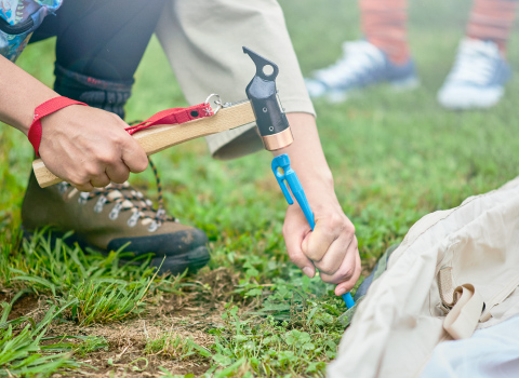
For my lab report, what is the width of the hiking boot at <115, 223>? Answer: 91 millimeters
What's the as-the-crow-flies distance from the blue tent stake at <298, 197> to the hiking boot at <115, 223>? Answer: 273 millimeters
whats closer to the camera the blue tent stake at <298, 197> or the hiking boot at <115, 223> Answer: the blue tent stake
